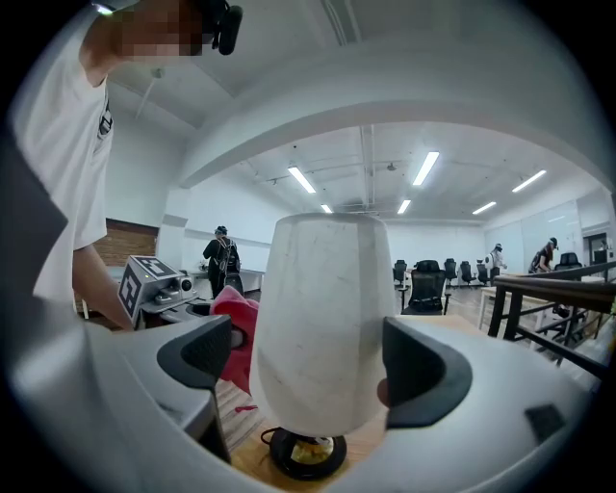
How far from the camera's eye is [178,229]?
210.4cm

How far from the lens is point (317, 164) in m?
3.169

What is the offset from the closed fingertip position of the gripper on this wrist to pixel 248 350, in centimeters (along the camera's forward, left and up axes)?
(3.3, 6.0, -6.8)

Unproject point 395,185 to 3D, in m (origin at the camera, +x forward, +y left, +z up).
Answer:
(3.889, -2.688, 1.837)

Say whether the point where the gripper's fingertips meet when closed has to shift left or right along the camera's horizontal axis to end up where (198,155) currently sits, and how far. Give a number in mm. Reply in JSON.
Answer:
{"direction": "left", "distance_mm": 1546}

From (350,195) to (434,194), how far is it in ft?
9.600

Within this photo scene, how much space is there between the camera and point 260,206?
3.898m

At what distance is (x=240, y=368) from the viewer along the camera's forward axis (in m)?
0.130

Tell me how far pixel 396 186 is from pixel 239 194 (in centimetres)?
445.7

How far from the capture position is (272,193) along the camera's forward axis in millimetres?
4323

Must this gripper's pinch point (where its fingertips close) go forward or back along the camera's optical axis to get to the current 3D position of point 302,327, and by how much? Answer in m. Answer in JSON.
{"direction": "back", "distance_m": 0.035}

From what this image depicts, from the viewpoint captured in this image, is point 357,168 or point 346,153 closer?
point 346,153

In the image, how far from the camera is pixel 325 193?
4703 mm

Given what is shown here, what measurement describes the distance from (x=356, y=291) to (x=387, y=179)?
15.248 ft

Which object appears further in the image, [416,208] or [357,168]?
[416,208]

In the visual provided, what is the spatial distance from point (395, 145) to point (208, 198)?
12.922ft

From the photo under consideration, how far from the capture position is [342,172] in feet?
11.442

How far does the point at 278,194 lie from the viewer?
4541mm

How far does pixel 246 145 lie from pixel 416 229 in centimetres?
585.9

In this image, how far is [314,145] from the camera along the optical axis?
2.585 metres

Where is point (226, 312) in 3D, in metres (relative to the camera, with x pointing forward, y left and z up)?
(0.134, 0.085, -0.071)

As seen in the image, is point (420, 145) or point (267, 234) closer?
point (420, 145)

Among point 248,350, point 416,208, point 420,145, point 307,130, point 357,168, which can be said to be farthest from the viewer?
point 416,208

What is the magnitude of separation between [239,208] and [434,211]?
639.7 centimetres

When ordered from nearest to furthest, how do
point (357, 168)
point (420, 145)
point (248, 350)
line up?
point (248, 350), point (420, 145), point (357, 168)

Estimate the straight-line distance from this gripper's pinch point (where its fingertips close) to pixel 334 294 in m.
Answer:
0.048

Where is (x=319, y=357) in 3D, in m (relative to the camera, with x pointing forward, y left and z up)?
(0.066, -0.006, -0.059)
